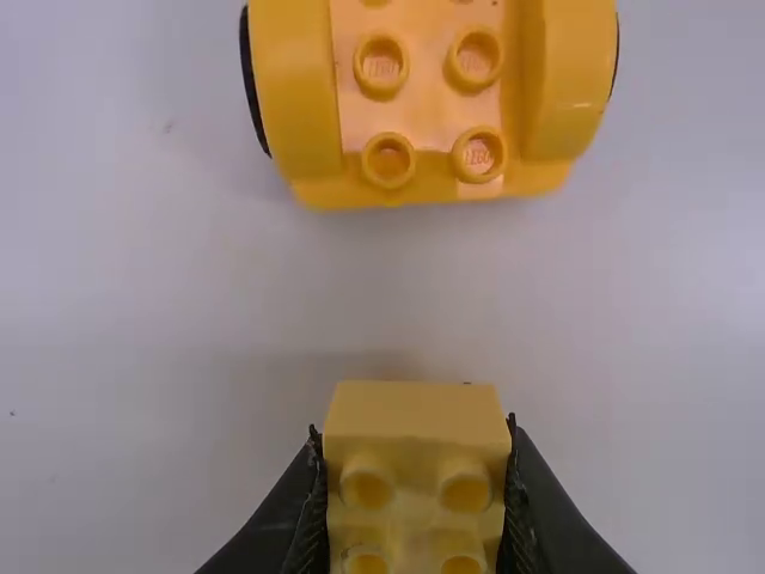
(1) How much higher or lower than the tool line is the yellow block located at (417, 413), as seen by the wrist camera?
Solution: up by 1.5 centimeters
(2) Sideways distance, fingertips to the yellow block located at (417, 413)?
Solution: right by 0.4 centimeters
